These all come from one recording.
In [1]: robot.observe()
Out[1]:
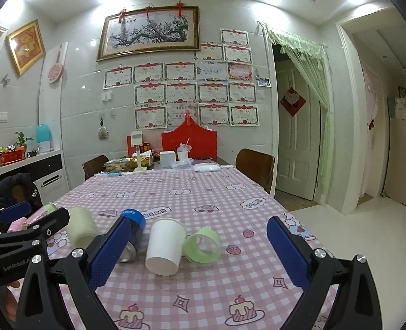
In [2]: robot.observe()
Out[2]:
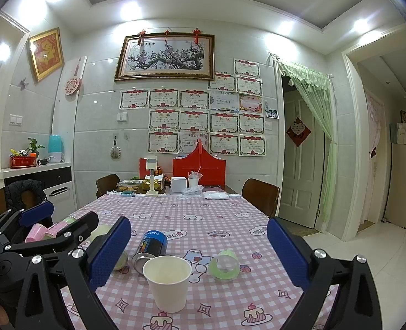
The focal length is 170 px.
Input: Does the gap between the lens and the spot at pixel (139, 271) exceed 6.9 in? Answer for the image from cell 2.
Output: yes
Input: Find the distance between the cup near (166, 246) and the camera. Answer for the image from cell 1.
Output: 9.6 in
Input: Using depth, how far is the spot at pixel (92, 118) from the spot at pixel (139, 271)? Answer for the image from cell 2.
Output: 62.3 in
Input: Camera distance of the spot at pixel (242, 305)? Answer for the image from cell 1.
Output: 6.8 in
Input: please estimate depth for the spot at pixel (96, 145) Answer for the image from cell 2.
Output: 54.6 in
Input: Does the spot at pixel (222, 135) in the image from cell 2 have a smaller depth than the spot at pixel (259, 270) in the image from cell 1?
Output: no
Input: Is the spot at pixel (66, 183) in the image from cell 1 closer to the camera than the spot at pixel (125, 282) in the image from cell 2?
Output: no
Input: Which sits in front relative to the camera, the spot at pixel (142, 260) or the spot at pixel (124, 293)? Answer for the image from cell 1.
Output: the spot at pixel (124, 293)
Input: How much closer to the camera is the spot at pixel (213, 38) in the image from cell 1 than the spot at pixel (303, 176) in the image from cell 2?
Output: 32.7 in
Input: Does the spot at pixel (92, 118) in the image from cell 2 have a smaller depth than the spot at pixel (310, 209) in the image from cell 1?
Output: yes
